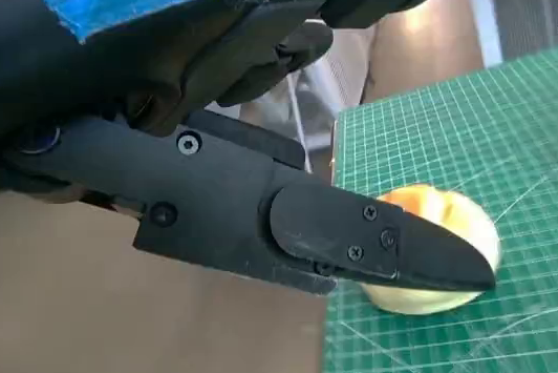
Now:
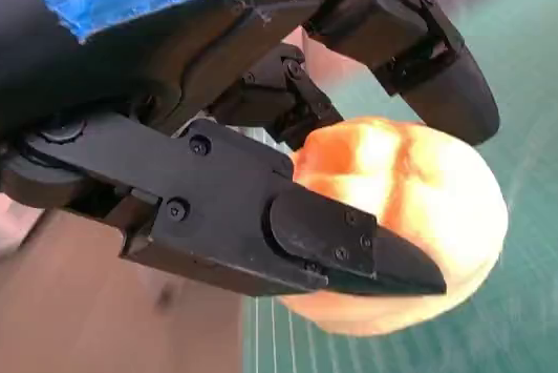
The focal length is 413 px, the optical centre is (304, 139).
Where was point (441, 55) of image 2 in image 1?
moved
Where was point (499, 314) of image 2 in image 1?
[557, 294]
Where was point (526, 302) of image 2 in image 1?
out of view
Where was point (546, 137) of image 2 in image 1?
out of view
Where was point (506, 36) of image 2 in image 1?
out of view
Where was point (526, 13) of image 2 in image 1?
out of view
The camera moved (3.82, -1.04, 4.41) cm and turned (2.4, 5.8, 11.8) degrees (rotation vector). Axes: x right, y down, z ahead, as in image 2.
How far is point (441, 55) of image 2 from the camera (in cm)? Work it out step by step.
Match in image 1: it moved, so can't triangulate
Depth: about 12.5 cm
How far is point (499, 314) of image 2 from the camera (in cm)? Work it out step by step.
Match in image 1: (557, 294)
Lens distortion: small
Corrected for the turn = (557, 294) rotated by (-2.4, -5.8, -11.8) degrees = (532, 256)
Disparity in y = 256 - 314 = -58 px
Pixels from centre = 256 - 139 = 117 px
Depth = (focal length * move down - pixels from centre * move ahead) / disparity = (413 * (-1.04) - 117 * 4.41) / (-58) = (-429.52 - 515.97) / (-58) = -945.49 / (-58) = 16.3 cm
